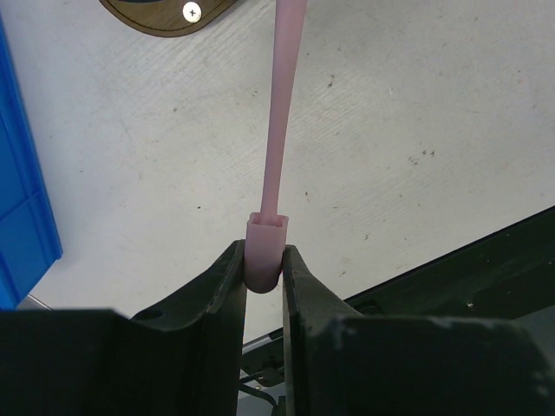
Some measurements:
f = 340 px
| 3D distance between the point at [376, 68] and the point at [27, 204] | 31.6 cm |
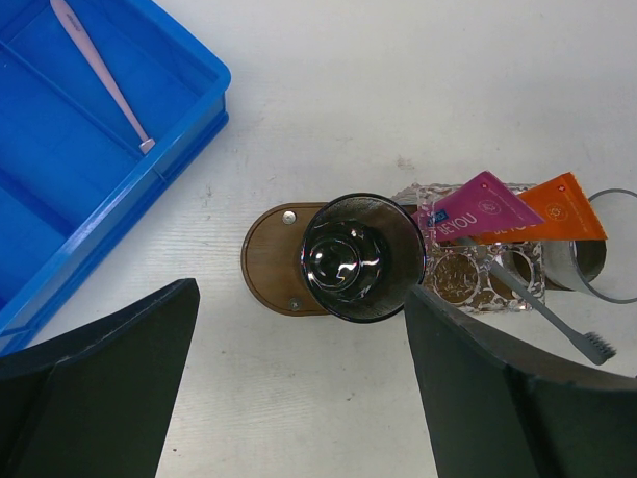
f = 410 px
| 3D distance between the point at [487, 106] and the point at [178, 13] | 32.7 cm |
